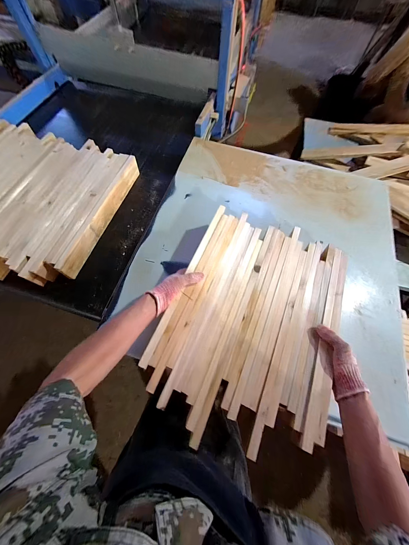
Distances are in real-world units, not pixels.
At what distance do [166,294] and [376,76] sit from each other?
7.842ft

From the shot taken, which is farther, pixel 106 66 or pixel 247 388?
pixel 106 66

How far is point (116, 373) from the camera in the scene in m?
1.37

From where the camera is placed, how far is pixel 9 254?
568mm

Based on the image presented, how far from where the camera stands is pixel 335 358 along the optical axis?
17.02 inches

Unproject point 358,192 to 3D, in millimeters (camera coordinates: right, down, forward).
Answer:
(603, -310, 770)

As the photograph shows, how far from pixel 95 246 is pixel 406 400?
981mm

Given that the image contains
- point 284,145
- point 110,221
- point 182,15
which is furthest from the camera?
point 284,145

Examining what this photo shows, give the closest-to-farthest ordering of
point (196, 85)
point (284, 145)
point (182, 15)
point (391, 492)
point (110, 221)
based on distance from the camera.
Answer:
point (391, 492)
point (110, 221)
point (196, 85)
point (182, 15)
point (284, 145)

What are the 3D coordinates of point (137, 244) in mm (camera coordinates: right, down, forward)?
(-225, -94, 669)

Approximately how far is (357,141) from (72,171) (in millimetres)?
1605

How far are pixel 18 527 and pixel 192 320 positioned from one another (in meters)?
0.35

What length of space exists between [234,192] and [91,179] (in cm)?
51.5

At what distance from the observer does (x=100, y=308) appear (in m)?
0.59

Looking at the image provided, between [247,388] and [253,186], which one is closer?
[247,388]

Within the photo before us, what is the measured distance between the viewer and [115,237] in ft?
2.22

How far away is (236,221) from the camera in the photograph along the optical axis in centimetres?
60.7

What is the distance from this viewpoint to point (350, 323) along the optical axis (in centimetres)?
58.4

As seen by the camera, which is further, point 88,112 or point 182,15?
point 182,15

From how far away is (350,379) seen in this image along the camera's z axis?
0.40 meters

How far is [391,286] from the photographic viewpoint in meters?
0.62

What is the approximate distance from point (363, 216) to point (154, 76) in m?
1.21

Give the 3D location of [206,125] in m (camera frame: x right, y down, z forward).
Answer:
(0.008, -0.663, 0.895)
